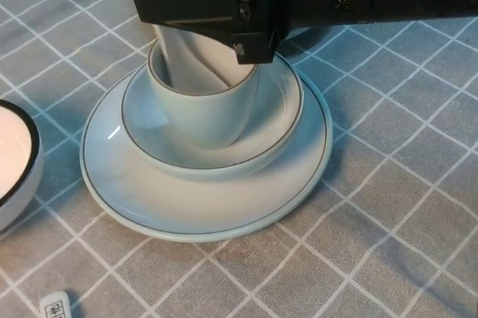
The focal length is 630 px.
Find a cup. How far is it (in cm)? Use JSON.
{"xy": [207, 116], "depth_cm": 40.6}
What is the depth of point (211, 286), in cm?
39.8
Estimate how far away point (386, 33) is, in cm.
55.7
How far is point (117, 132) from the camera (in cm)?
46.3
